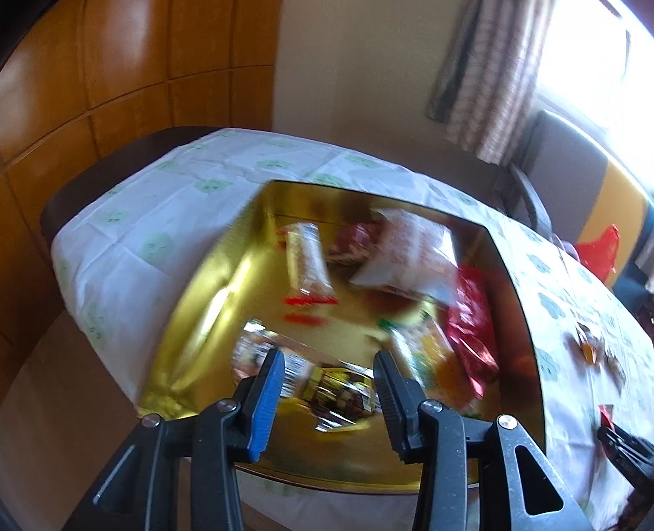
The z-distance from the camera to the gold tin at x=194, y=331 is 18.4 centimeters.
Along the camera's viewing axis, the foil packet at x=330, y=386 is 14.5 centimeters out.
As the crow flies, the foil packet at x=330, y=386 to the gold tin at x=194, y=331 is 11.7 centimeters.
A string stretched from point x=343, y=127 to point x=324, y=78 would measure 32.6 centimeters.
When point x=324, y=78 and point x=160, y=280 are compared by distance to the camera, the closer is point x=160, y=280.
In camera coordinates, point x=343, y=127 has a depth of 135.1 centimeters.
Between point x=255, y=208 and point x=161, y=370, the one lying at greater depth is point x=255, y=208.
